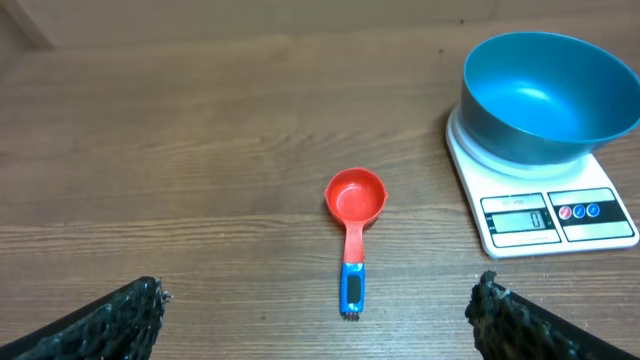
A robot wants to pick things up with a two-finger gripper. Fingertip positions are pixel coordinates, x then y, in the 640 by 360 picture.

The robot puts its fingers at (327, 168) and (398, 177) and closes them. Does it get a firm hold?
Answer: No

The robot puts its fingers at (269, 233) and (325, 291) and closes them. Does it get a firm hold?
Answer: No

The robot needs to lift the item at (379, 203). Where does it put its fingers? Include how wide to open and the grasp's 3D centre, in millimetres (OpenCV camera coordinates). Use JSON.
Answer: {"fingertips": [[316, 204], [392, 219]], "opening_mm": 85, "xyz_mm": [36, 35, 364]}

